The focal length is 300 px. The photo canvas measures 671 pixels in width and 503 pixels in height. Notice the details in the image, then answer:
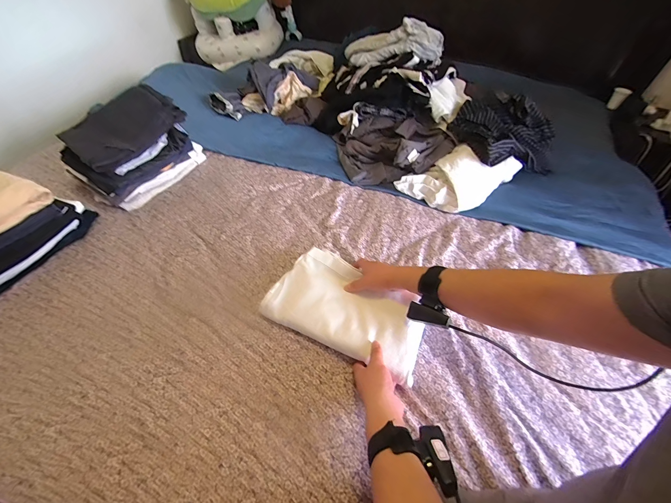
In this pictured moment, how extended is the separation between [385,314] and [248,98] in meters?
0.881

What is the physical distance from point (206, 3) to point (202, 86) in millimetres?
582

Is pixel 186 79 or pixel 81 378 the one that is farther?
pixel 186 79

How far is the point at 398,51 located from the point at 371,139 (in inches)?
10.16

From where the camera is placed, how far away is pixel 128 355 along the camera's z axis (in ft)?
1.711

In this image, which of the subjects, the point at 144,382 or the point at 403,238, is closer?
the point at 144,382

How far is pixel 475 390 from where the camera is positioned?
516 mm

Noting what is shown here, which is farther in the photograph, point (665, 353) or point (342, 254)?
point (342, 254)

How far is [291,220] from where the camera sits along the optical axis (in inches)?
29.97

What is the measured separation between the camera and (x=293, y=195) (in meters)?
0.825

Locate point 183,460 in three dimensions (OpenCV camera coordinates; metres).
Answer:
(-0.221, 0.305, 0.435)

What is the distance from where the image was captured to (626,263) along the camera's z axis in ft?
2.328

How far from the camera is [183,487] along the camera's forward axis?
419mm

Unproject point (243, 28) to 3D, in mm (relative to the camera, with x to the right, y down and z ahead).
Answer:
(-447, -1087, 1453)

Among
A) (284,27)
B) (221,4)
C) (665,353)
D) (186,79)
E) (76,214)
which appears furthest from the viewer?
(284,27)

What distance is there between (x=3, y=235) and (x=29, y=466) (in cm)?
42.3

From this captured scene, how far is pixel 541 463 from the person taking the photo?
1.482 ft

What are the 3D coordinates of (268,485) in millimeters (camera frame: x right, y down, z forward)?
(-96, 337, 429)

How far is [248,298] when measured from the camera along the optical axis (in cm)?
60.7

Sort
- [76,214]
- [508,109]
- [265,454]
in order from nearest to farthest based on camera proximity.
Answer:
1. [265,454]
2. [76,214]
3. [508,109]

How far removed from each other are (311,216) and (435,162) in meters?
0.375

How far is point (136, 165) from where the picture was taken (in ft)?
2.343

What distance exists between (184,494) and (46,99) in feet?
5.626
